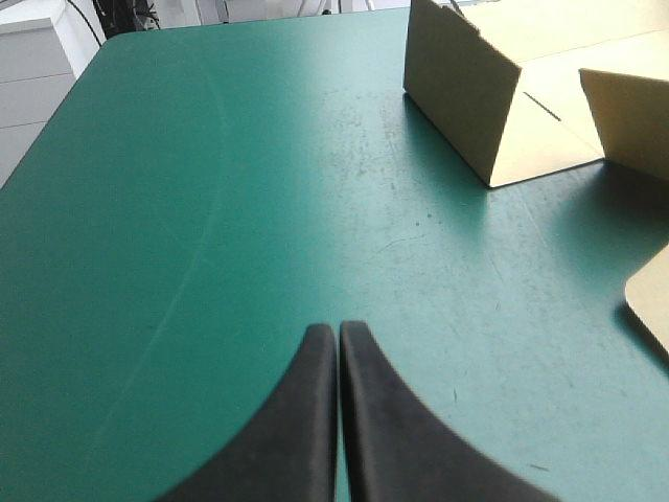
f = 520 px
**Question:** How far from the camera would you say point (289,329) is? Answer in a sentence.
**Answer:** It's about 33.0 centimetres away.

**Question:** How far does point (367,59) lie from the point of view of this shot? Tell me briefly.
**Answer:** 61.1 centimetres, roughly.

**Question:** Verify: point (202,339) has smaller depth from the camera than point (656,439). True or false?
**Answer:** False.

